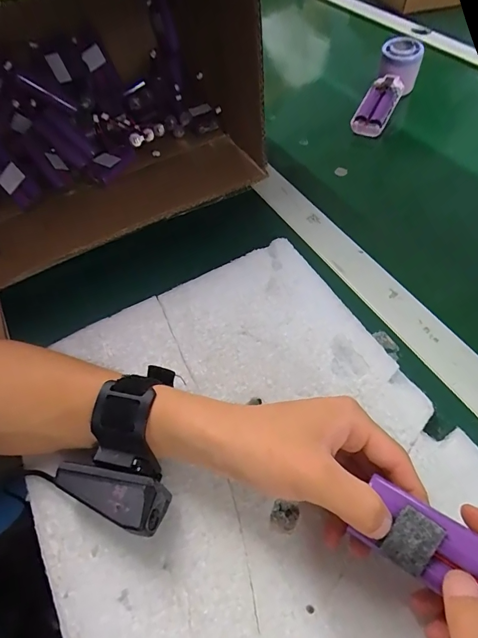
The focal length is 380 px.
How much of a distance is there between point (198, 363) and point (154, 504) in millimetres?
115

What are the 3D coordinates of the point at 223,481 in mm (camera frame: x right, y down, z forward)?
(-11, 111, 262)

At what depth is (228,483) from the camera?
262 millimetres

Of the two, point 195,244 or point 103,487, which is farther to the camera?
point 195,244

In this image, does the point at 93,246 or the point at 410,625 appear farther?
the point at 93,246

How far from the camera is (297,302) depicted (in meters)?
0.34

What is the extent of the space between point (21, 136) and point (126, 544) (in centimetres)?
43.9

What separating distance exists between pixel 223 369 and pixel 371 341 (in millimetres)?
124

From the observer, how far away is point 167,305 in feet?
1.15

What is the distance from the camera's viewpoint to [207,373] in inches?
12.09

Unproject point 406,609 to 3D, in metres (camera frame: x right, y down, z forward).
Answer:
(0.095, 0.164, 0.216)

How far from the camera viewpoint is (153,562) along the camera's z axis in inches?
9.29

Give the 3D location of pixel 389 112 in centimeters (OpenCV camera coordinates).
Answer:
(20.7, -28.4, 52.6)

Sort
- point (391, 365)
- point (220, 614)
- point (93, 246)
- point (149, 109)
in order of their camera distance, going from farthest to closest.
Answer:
1. point (149, 109)
2. point (93, 246)
3. point (391, 365)
4. point (220, 614)

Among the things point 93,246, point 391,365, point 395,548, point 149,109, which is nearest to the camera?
point 395,548

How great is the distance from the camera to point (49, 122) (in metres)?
0.42

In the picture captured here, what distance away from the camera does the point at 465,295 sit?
0.76 metres

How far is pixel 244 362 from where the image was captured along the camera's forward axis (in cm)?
31.2

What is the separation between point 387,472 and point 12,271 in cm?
38.0

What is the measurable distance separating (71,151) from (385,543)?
18.61 inches

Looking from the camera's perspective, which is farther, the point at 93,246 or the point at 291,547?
the point at 93,246

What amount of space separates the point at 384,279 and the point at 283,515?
0.754ft

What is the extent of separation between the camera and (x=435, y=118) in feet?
2.02
